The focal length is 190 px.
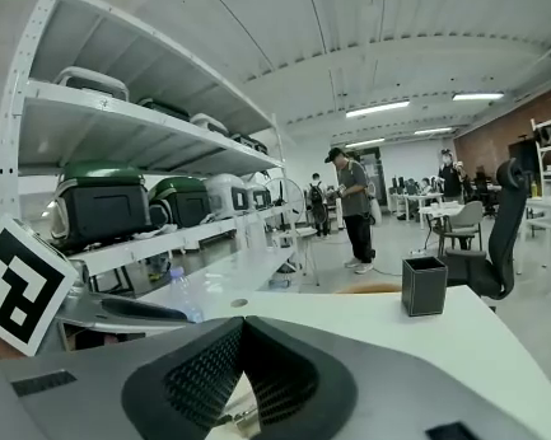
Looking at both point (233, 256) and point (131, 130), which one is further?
point (233, 256)

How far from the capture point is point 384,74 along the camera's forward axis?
2.403 m

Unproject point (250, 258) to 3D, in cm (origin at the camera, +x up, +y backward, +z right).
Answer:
(-34.2, -166.0, -22.0)

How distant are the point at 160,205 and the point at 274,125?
1401 mm

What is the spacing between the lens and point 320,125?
3911 mm

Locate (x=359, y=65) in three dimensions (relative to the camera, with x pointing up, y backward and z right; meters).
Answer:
(2.095, -2.176, 1.210)

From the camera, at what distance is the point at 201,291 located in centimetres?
102.5

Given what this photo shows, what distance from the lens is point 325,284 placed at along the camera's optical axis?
219.1cm

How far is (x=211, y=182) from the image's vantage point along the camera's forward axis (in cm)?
102.0

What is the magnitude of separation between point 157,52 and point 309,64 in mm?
2167

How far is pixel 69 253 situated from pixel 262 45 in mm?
2434

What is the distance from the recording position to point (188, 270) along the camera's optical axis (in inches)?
108.43

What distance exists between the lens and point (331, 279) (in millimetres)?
2291

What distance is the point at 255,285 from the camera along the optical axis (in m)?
1.078

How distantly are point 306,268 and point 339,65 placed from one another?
2.679 metres

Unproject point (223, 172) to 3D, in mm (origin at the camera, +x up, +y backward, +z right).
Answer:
(416, -1597, -446)

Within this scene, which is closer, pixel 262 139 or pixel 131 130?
pixel 131 130

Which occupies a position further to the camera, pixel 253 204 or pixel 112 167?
pixel 253 204

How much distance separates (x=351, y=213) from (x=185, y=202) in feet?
6.778

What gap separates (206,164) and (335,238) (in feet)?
11.454

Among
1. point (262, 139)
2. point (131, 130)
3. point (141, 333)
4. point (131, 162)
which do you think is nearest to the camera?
point (141, 333)

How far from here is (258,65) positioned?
1.999 meters

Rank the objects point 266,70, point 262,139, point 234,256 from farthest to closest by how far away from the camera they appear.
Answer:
1. point 262,139
2. point 266,70
3. point 234,256
